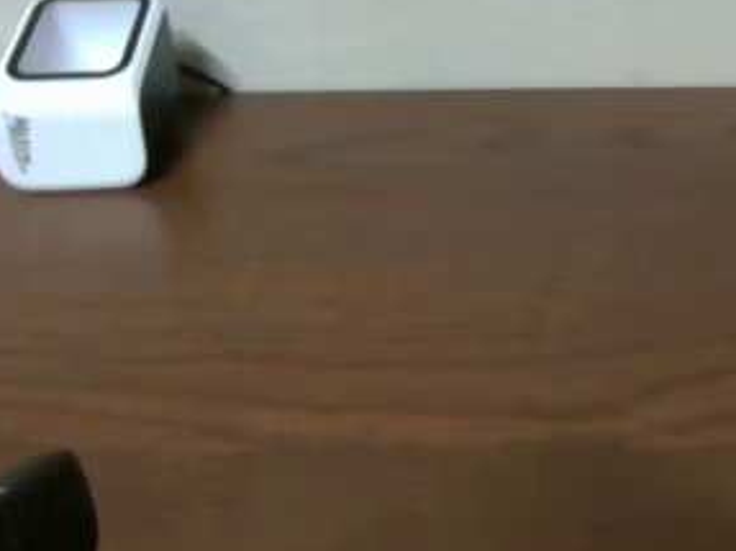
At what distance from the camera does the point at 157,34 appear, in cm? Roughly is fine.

about 54 centimeters

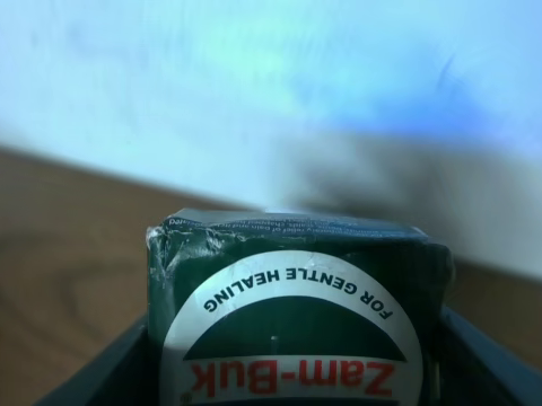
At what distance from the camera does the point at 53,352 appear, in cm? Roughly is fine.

about 27 centimeters

